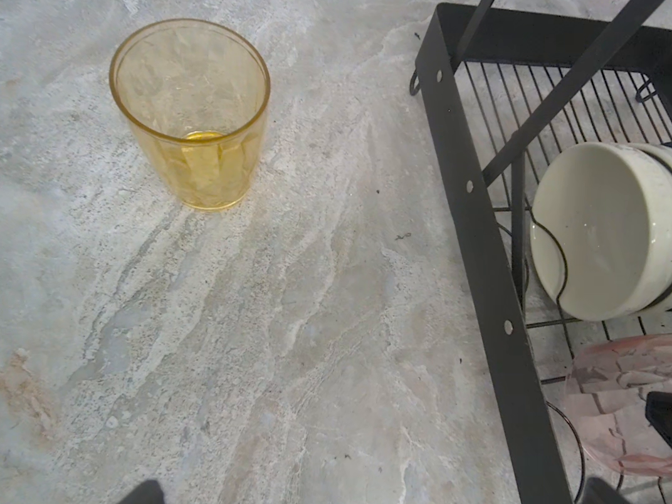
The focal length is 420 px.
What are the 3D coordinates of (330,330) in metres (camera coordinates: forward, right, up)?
(0.294, -0.003, -0.051)

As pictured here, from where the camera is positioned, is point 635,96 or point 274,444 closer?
point 274,444

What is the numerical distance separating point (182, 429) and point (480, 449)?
192 millimetres

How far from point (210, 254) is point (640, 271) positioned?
273 millimetres

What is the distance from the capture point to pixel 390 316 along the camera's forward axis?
305mm

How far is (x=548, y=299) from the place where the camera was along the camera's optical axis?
1.086 feet

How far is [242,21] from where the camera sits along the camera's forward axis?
0.391 meters

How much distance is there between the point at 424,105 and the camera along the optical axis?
0.356 metres

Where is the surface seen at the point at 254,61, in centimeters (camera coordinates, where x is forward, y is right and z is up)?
(26.2, -4.8, 10.7)

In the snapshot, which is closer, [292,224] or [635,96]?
[292,224]

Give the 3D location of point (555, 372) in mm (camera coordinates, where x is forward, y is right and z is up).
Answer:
(307, 169, -86)

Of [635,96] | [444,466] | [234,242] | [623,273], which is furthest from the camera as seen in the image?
[635,96]

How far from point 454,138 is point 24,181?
296mm

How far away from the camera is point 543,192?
0.318 m

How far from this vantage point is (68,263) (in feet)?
0.939

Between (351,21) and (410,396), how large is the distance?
0.330m

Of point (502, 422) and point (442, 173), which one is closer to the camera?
point (502, 422)

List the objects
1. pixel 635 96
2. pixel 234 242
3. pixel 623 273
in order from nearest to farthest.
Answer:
pixel 623 273, pixel 234 242, pixel 635 96

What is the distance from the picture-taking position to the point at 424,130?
0.377 m

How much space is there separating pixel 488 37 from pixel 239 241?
10.87 inches

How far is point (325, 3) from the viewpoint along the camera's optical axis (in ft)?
1.371

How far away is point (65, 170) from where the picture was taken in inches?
12.23

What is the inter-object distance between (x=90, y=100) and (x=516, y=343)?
34.1cm
